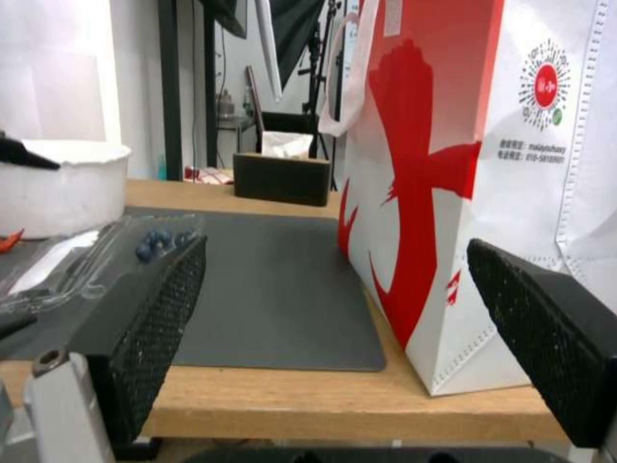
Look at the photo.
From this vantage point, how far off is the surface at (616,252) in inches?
9.6 inches.

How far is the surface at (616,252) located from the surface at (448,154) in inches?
6.0 inches.

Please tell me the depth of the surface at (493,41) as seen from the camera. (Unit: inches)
7.5 inches.

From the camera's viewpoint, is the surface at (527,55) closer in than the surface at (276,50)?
Yes.

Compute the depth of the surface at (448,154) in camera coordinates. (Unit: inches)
8.7 inches.

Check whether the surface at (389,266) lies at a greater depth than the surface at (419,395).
Yes.

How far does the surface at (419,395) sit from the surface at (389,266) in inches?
3.7 inches.

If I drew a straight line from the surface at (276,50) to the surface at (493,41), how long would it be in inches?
47.0 inches.

